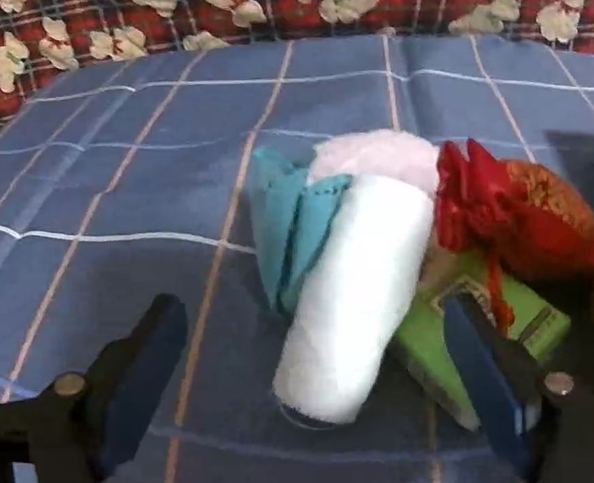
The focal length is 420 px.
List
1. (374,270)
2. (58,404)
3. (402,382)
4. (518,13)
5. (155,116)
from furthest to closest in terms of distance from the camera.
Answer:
(518,13) → (155,116) → (402,382) → (374,270) → (58,404)

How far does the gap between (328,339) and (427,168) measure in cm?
10.0

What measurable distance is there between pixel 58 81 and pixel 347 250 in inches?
17.00

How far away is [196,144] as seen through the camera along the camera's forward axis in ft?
0.86

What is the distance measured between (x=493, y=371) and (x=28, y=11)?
54.0 centimetres

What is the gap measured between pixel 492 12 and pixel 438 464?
0.39 metres

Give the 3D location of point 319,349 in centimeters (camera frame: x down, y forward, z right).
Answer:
(3.2, 11.8, 0.6)

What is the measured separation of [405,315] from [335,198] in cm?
4.7

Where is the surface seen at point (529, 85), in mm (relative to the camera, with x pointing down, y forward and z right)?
(-125, 287, 194)

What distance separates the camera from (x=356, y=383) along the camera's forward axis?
0.389ft

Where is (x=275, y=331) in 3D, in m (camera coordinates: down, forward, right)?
(0.036, 0.163, -0.009)

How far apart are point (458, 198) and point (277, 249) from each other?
59 mm

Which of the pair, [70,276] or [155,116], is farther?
[155,116]

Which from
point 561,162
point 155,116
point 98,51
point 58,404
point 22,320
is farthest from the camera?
point 98,51

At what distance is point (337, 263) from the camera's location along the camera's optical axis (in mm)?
119

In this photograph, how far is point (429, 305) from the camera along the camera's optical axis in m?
0.14

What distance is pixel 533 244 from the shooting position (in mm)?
131

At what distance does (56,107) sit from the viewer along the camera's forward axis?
33.7 cm

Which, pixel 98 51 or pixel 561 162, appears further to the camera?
pixel 98 51

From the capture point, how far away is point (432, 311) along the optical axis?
135 mm

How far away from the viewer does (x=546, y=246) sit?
0.429 feet

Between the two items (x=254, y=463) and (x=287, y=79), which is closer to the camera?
(x=254, y=463)

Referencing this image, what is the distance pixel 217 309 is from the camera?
0.566ft
